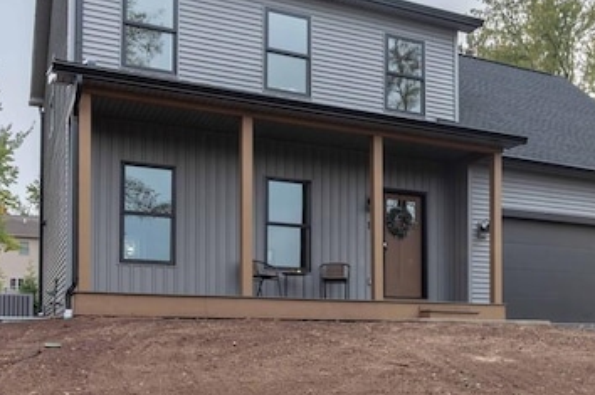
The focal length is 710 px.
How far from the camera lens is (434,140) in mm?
11244

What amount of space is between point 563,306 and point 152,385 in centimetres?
1026

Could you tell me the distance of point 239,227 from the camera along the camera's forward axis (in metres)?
10.5

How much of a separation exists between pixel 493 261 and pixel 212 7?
20.0 ft

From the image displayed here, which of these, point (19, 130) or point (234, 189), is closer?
point (234, 189)

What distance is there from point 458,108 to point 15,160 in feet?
36.7

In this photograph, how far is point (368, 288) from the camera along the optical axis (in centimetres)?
1198

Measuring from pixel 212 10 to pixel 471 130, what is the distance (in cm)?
452

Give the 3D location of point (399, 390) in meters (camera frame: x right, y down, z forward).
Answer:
(0.82, 1.56, 5.65)

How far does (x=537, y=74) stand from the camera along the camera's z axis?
58.8ft

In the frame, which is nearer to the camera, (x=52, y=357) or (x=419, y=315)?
(x=52, y=357)

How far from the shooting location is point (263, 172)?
11.4 meters

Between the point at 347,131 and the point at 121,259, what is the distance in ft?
12.5

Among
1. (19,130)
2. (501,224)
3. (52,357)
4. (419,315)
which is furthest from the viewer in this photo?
(19,130)

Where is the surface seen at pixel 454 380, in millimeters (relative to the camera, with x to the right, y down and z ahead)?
(1356, 1581, 6023)

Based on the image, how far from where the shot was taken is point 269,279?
1114 cm

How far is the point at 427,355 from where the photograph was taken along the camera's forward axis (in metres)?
6.91

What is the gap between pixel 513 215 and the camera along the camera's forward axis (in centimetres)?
1331

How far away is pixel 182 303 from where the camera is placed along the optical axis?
8876 mm

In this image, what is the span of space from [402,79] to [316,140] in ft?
7.96

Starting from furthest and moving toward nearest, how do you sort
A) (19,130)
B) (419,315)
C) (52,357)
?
(19,130) → (419,315) → (52,357)

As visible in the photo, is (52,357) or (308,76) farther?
(308,76)

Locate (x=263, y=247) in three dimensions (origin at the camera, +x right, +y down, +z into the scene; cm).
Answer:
(-54, 80, 1121)
